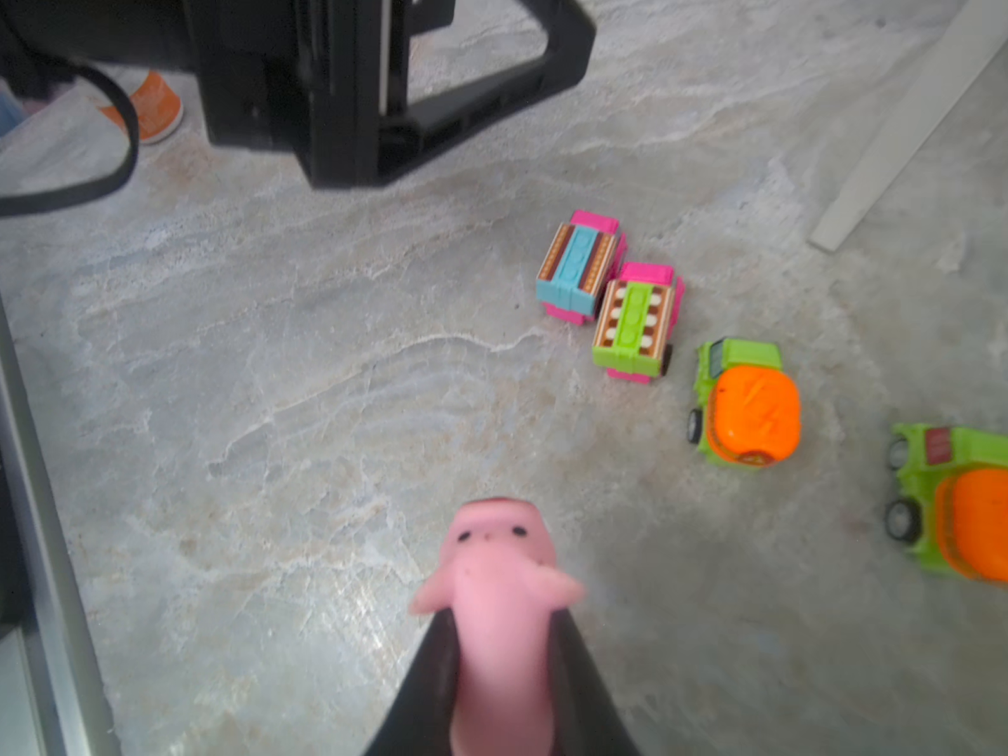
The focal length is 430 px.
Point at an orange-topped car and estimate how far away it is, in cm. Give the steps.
Position in the image: (986, 522)
Opposite edges: (973, 578), (1000, 435)
Apparent size = sqrt((1000 - 973)^2 + (578 - 435)^2) = 146 px
Real size: about 4.2 cm
Depth = focal length * real size / apparent size = 430 * 4.2 / 146 = 12.4 cm
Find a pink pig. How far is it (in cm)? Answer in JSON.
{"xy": [503, 588], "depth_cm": 8.2}
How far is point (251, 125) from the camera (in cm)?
9.8
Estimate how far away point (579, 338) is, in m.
0.195
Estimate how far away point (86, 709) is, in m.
0.174
